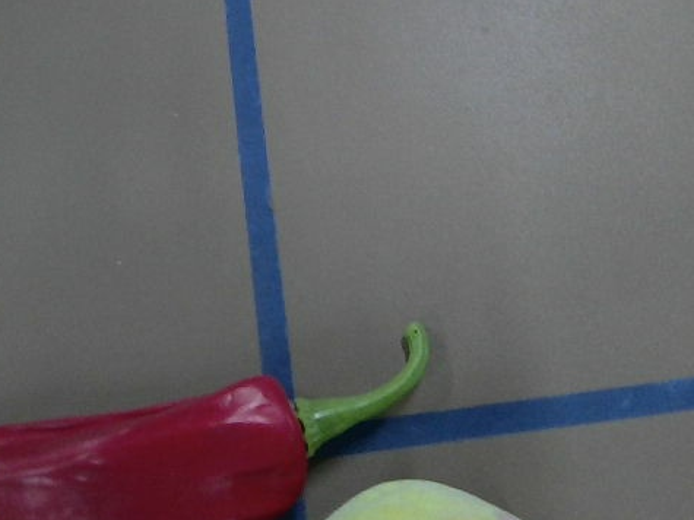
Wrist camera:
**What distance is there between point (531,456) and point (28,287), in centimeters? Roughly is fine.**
About 18 cm apart.

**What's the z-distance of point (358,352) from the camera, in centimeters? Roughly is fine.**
23 cm.

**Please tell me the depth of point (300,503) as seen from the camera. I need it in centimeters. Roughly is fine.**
Close to 22 cm.

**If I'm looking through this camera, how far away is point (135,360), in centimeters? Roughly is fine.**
That's 23 cm.

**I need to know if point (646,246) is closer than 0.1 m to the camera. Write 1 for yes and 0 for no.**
0

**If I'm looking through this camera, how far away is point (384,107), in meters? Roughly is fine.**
0.24 m or so.

